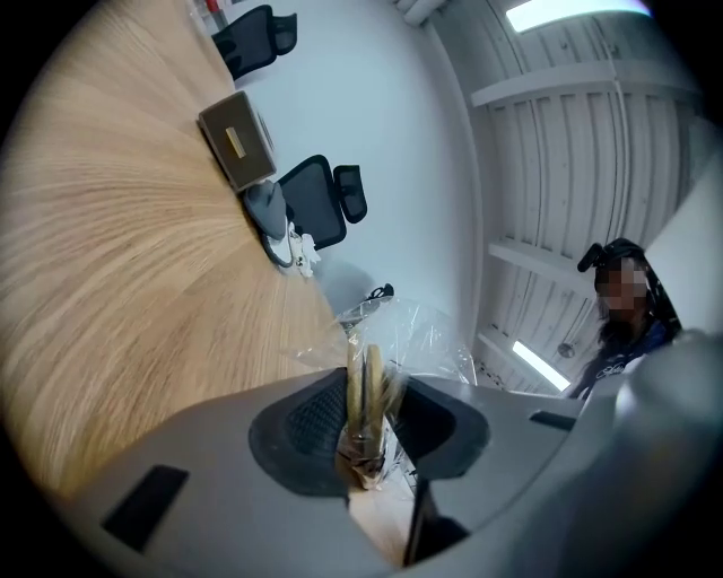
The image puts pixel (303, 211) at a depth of three feet.
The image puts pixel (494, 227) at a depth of six feet.
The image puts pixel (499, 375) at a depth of ten feet.
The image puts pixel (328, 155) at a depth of four feet.
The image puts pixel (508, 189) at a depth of five feet.
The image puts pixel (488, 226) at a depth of six feet.
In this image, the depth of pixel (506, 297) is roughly seven feet.
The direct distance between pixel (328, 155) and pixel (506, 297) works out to ten feet.
